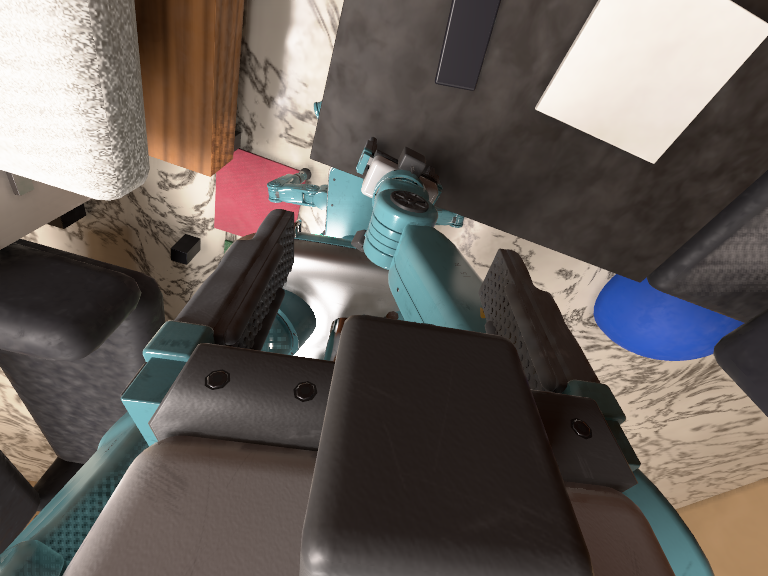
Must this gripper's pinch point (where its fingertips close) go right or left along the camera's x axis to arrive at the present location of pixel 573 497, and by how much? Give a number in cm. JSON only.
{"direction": "right", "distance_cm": 3.0}

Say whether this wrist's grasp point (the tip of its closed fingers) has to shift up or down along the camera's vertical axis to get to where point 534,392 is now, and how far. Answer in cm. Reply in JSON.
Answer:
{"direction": "down", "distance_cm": 4.1}

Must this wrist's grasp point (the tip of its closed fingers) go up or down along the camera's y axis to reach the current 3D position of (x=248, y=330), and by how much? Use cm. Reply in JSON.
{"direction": "down", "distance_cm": 3.0}

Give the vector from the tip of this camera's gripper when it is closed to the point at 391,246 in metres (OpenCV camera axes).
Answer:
(0.003, -0.026, 0.171)

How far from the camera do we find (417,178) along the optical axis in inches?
15.58

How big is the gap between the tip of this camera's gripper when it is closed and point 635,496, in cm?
17.1

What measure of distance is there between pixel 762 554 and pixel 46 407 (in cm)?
526.9

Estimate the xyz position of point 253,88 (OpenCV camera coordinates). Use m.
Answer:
(-0.459, -0.702, 1.141)

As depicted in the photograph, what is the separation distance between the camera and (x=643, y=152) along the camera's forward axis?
19.81 inches

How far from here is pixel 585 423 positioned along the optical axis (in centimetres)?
7.3

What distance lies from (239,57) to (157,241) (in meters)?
0.99

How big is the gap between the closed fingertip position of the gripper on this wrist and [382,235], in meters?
0.17

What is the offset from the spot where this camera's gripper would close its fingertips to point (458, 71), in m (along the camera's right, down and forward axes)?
(0.098, -0.283, 0.291)

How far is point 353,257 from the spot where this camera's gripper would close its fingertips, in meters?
0.39

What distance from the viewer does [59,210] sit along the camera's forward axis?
1.11 m

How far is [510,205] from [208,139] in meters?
0.90

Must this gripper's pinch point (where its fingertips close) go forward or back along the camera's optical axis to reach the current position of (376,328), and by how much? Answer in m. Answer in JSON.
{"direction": "back", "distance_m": 0.103}

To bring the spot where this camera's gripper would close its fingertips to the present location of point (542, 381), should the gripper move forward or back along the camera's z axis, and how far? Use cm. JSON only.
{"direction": "back", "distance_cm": 6.0}

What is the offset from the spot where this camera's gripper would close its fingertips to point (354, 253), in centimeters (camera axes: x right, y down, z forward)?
(-5.5, -4.3, 39.4)

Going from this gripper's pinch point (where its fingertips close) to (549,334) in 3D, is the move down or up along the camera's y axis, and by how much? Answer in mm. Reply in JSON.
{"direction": "down", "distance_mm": 32}
